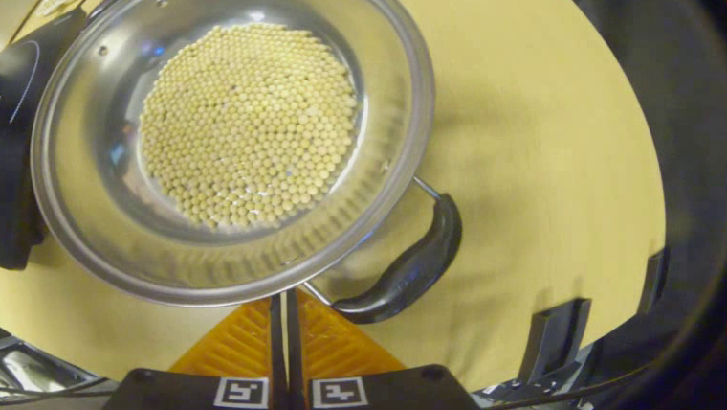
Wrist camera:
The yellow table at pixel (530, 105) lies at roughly 0.23 metres from the camera.
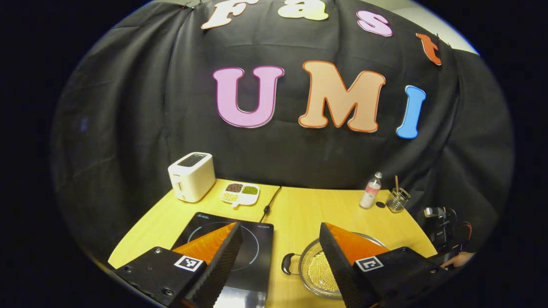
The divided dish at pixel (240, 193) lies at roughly 0.65 metres from the camera.
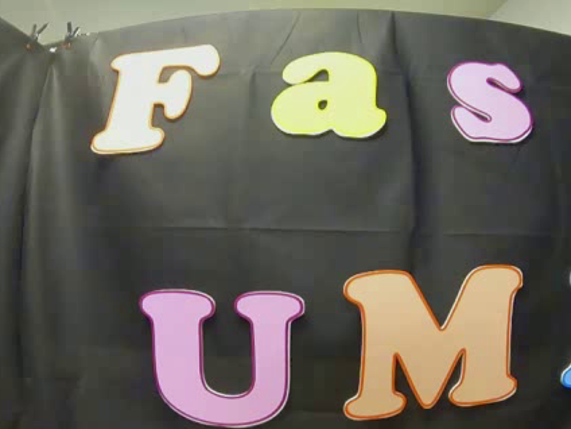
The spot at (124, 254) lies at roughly 0.80 metres from the camera.
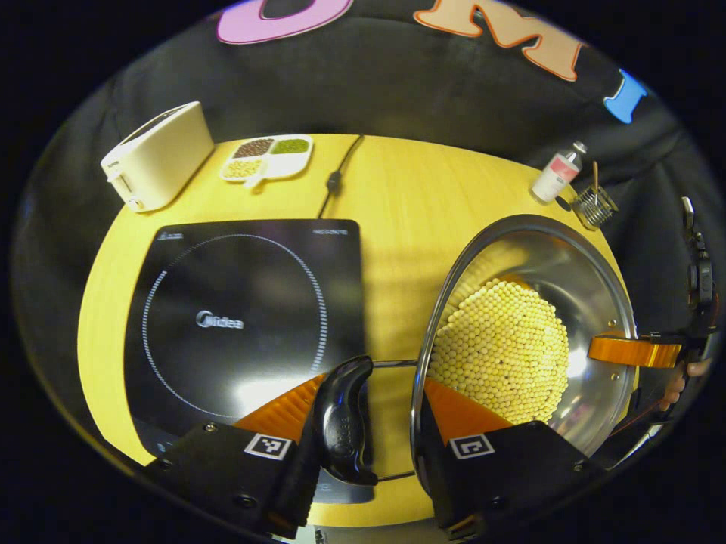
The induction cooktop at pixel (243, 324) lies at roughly 0.20 metres from the camera.
